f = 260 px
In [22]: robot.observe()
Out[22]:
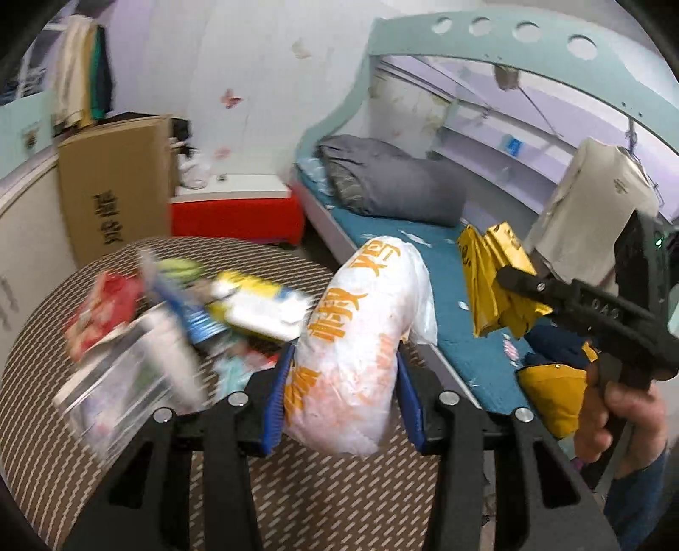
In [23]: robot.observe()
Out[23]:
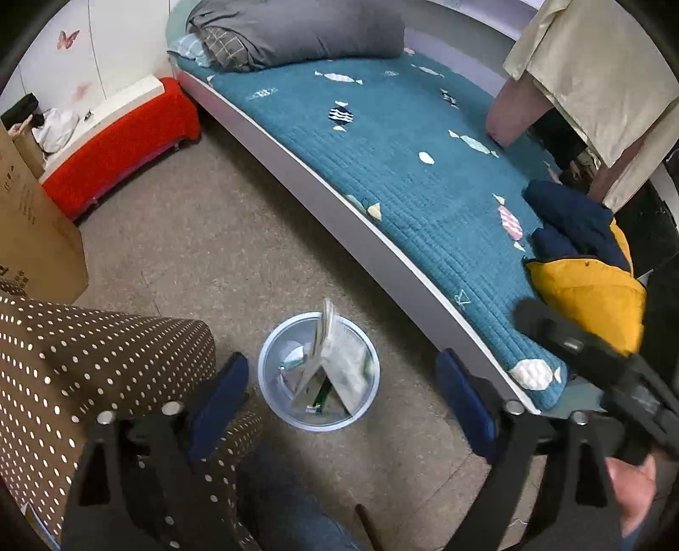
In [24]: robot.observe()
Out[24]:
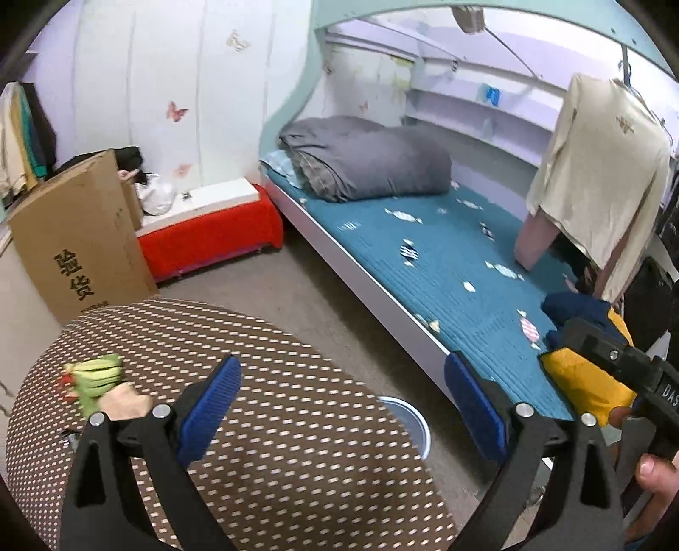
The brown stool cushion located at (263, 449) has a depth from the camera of 7 inches.
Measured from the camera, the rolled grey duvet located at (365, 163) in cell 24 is 43 inches away.
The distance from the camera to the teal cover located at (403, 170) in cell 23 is 20 inches.
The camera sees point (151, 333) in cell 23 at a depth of 7 inches.
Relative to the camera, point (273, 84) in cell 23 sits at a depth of 24 inches.
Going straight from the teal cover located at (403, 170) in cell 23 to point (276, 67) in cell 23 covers 26 inches.
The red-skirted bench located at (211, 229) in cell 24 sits 46 inches from the camera.
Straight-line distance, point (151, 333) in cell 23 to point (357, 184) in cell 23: 17 inches.
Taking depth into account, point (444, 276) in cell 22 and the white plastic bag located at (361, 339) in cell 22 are 41 inches apart.
